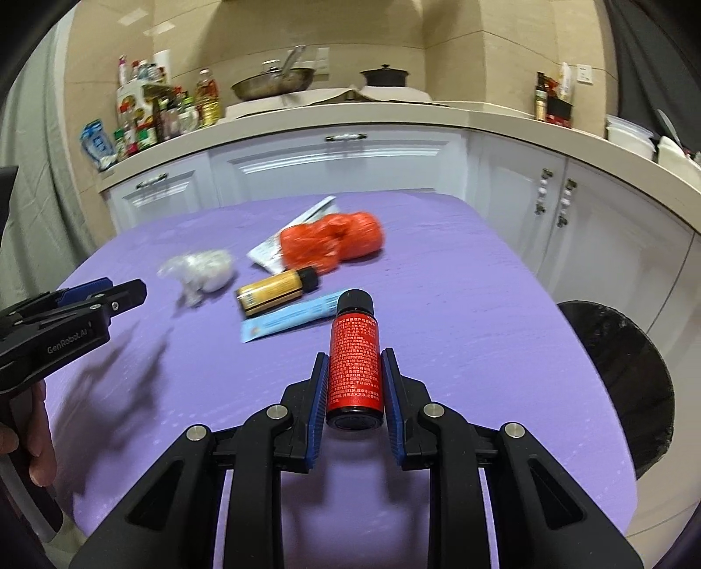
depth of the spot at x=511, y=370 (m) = 0.154
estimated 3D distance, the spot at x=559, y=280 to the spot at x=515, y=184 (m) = 0.286
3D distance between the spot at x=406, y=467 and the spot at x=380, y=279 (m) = 0.187
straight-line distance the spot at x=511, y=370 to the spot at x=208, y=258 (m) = 0.265
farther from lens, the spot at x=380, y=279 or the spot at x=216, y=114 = spot at x=216, y=114
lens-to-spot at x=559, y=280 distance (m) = 0.521
